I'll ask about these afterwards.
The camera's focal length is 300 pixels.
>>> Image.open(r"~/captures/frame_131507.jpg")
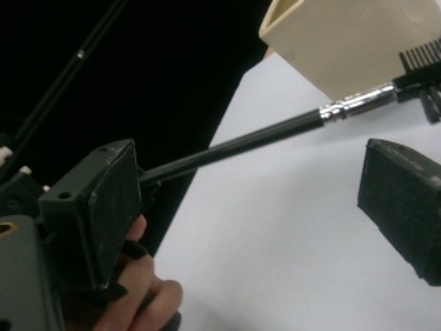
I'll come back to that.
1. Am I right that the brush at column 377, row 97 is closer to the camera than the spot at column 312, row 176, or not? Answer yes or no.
yes
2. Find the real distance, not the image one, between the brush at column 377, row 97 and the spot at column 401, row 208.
approximately 3.4cm
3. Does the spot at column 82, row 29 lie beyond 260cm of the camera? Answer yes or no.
no
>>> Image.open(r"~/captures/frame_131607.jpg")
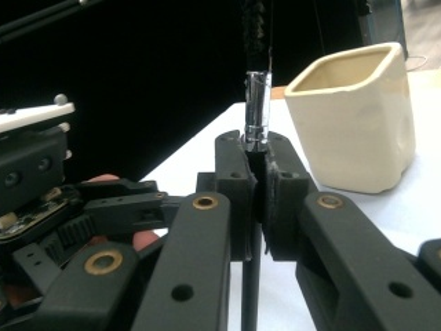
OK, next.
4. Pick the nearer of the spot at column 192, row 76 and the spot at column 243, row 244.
the spot at column 243, row 244
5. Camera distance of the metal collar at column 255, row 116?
approximately 9.5cm
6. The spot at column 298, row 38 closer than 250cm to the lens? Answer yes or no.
yes
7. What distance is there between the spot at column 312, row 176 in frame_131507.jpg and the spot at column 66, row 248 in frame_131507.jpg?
approximately 22.6cm
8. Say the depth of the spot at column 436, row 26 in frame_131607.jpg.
approximately 235.1cm
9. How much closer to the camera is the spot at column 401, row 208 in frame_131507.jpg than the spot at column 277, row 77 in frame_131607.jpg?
135.2cm
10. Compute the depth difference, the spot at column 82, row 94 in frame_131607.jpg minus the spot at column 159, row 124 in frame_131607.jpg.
approximately -19.2cm
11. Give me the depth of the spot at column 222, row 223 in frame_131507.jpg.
approximately 35.5cm
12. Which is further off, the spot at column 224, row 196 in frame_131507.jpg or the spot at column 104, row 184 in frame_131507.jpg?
the spot at column 224, row 196 in frame_131507.jpg
